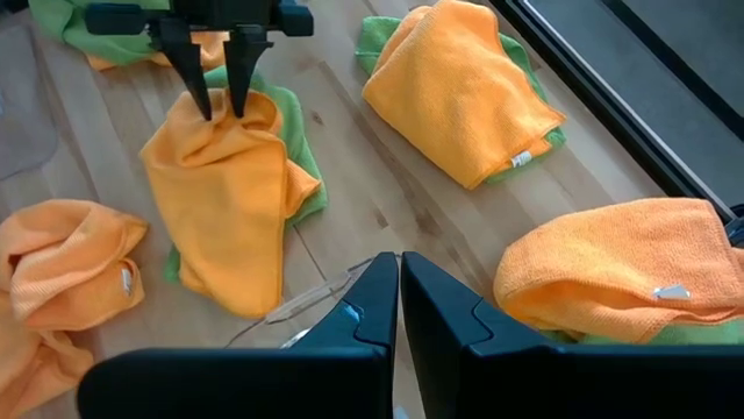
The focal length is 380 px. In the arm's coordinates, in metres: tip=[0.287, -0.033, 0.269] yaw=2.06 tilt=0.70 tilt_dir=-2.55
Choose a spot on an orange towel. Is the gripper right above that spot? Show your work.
Orange towel: at (230, 187)
Where the gripper would land: (405, 321)
Error right in the picture: about -0.166 m
Error up in the picture: about 0.123 m
Picture right, in the arm's axes = (cos(yaw), sin(yaw)) = (cos(2.06), sin(2.06)) = (-0.470, 0.883)
Picture up, in the arm's axes = (-sin(yaw), cos(yaw)) = (-0.883, -0.470)
Move = error right * picture right + error up * picture up = -0.166 * (-0.470, 0.883) + 0.123 * (-0.883, -0.470) = (-0.031, -0.204) m
Target = tip + move = (0.287, -0.033) + (-0.031, -0.204) = (0.256, -0.237) m
Length of the move = sqrt((-0.031)^2 + (-0.204)^2) = 0.206 m
Lined up (within 0.02 m)? 0.206 >= 0.02, so no
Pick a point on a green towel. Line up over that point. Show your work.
Green towel: at (378, 27)
Where the gripper would land: (405, 321)
Error right in the picture: about -0.022 m
Error up in the picture: about 0.358 m
Picture right, in the arm's axes = (cos(yaw), sin(yaw)) = (cos(2.06), sin(2.06)) = (-0.470, 0.883)
Picture up, in the arm's axes = (-sin(yaw), cos(yaw)) = (-0.883, -0.470)
Move = error right * picture right + error up * picture up = -0.022 * (-0.470, 0.883) + 0.358 * (-0.883, -0.470) = (-0.306, -0.188) m
Target = tip + move = (0.287, -0.033) + (-0.306, -0.188) = (-0.019, -0.221) m
Length of the move = sqrt((-0.306)^2 + (-0.188)^2) = 0.359 m
Lined up before moving (within 0.02 m)? 0.359 >= 0.02, so no
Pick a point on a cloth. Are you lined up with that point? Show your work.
Cloth: at (477, 120)
Where the gripper would land: (405, 321)
Error right in the picture: about 0.076 m
Error up in the picture: about 0.186 m
Picture right, in the arm's axes = (cos(yaw), sin(yaw)) = (cos(2.06), sin(2.06)) = (-0.470, 0.883)
Picture up, in the arm's axes = (-sin(yaw), cos(yaw)) = (-0.883, -0.470)
Move = error right * picture right + error up * picture up = 0.076 * (-0.470, 0.883) + 0.186 * (-0.883, -0.470) = (-0.200, -0.020) m
Target = tip + move = (0.287, -0.033) + (-0.200, -0.020) = (0.087, -0.053) m
Length of the move = sqrt((-0.200)^2 + (-0.020)^2) = 0.201 m
Lined up (within 0.02 m)? 0.201 >= 0.02, so no
